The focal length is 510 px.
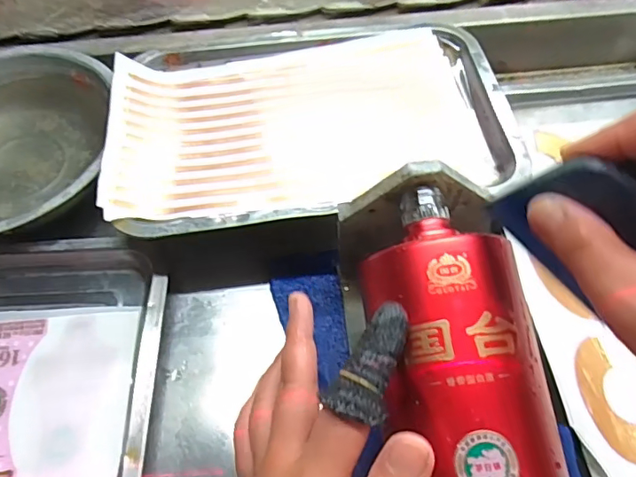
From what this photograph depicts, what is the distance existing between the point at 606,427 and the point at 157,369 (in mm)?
289

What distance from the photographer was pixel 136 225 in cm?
35.1

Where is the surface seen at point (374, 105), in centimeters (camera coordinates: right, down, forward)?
(4.9, -11.5, 44.0)

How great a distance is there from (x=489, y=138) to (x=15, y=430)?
1.298 ft

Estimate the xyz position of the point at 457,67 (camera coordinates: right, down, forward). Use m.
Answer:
(0.119, -0.146, 0.438)

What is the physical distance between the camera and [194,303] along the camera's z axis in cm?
39.3

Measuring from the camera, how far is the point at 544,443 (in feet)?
0.747

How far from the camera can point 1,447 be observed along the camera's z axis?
1.115ft

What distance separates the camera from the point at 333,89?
44.7 cm

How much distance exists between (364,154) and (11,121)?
328 mm

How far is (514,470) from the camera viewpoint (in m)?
0.211

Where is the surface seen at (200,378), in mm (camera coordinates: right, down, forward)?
(-83, 99, 361)

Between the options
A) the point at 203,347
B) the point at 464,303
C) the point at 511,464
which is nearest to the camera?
the point at 511,464

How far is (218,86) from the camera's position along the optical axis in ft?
1.452

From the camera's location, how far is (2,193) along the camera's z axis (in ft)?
1.451

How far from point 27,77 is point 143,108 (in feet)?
0.457

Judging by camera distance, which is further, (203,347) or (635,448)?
(203,347)

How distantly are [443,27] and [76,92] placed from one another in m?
0.340

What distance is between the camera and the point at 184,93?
434 millimetres

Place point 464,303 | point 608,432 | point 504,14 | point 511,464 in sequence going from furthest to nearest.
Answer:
point 504,14, point 608,432, point 464,303, point 511,464

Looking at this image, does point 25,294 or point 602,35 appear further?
point 602,35

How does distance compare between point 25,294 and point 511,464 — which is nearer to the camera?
point 511,464

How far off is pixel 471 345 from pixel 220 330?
8.31 inches
